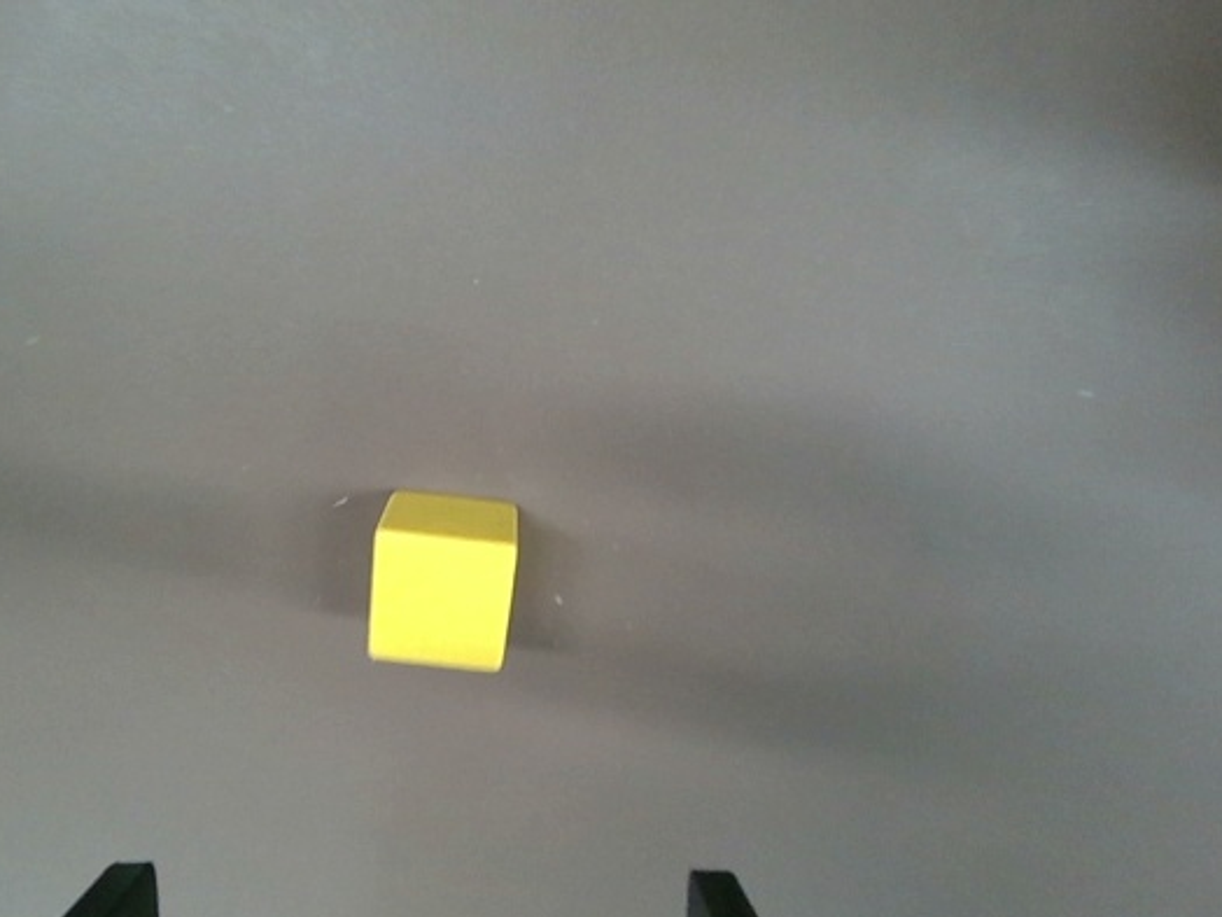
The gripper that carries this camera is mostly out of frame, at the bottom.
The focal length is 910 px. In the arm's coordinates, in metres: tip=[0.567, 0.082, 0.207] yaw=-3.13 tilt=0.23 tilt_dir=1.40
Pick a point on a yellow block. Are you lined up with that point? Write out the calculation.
Yellow block: pixel (446, 549)
Spot straight below the gripper: (474, 579)
Gap right in the image ≈ -0.010 m
Gap up in the image ≈ 0.011 m
Image right, in the arm's axes = (cos(yaw), sin(yaw)) = (cos(-3.13), sin(-3.13)) = (-1.000, -0.012)
Image up, in the arm's axes = (-sin(yaw), cos(yaw)) = (0.012, -1.000)
Move = gap right × image right + gap up × image up = -0.010 × (-1.000, -0.012) + 0.011 × (0.012, -1.000) = (0.010, -0.011) m
New position = tip + move = (0.567, 0.082) + (0.010, -0.011) = (0.577, 0.071) m
Distance to move = √(0.010² + (-0.011)²) = 0.015 m
Lined up (within 0.02 m)? 0.015 < 0.02, so yes
